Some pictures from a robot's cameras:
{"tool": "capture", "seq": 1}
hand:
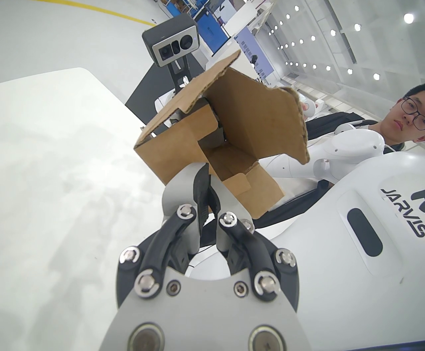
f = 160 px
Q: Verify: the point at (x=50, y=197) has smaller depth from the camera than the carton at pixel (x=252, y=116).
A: no
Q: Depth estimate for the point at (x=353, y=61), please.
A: I'd say 181.4 inches.
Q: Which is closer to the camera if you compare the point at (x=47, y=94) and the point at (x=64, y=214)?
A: The point at (x=64, y=214), it seems.
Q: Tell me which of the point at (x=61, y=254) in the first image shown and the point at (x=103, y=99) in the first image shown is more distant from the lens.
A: I'd go with the point at (x=103, y=99) in the first image shown.
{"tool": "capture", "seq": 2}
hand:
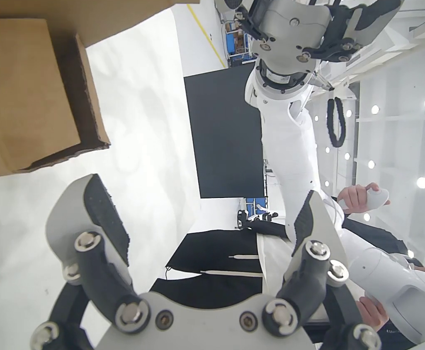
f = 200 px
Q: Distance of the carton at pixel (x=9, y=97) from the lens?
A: 3.6 inches.
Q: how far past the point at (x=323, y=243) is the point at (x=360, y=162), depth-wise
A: By about 237.4 inches.
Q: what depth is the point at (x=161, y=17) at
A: Depth: 18.4 inches.
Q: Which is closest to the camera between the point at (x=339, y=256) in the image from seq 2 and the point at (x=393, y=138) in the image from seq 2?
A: The point at (x=339, y=256) in the image from seq 2 is in front.
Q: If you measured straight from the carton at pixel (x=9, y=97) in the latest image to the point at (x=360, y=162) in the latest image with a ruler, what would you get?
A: They're about 300.8 inches apart.
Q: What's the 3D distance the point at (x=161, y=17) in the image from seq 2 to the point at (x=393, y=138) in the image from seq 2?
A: Around 264.7 inches.
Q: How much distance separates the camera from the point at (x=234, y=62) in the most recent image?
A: Its depth is about 252.6 inches.
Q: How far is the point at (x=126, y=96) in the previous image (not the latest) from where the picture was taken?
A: About 66.2 inches.
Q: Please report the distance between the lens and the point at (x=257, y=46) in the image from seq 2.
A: Its depth is about 8.1 inches.
